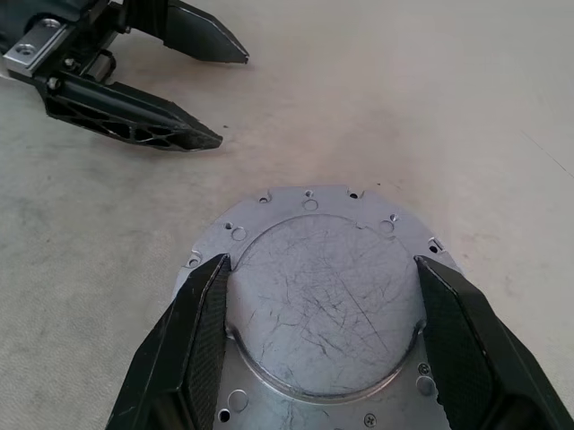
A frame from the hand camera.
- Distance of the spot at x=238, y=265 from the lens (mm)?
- The camera is 106mm from the spot at x=238, y=265.
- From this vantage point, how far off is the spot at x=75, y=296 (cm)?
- Somewhere near 13.2cm.
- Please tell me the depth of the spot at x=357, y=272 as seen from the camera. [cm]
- Estimated at 10.3cm.
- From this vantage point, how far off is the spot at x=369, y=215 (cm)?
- I'd estimate 11.6cm.
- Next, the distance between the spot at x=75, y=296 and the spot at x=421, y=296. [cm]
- It comes to 12.2cm.
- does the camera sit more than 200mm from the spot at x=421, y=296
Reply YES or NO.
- NO
